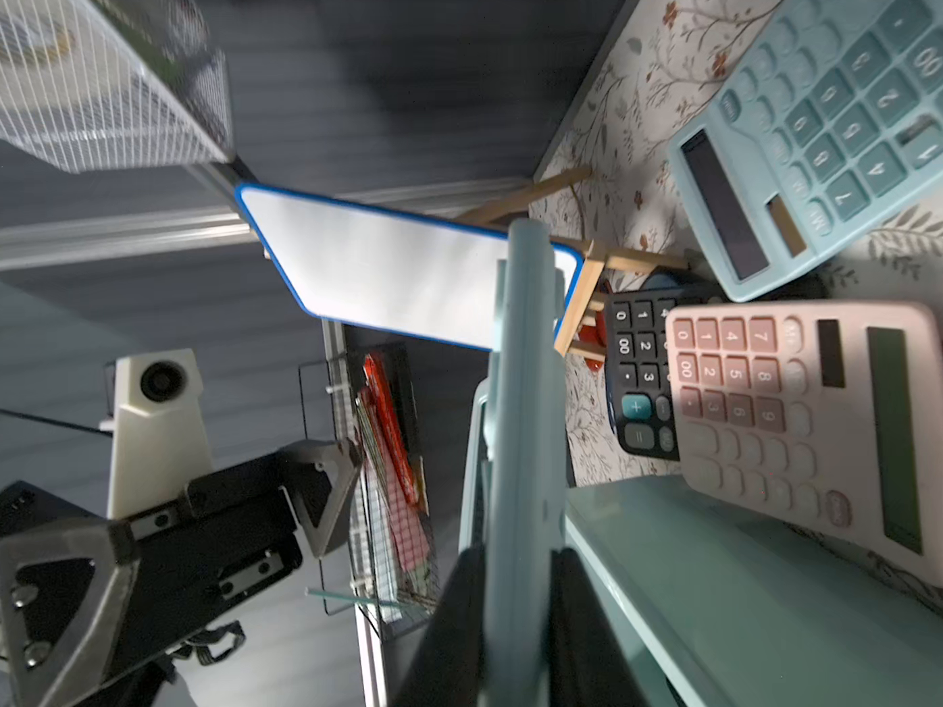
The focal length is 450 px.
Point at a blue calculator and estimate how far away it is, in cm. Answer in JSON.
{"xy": [878, 86], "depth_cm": 19.6}
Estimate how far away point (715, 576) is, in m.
0.245
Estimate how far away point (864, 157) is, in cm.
20.5
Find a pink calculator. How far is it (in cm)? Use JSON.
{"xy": [810, 386], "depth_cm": 24.3}
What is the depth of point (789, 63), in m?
0.235
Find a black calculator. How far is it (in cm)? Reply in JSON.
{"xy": [640, 398], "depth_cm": 33.9}
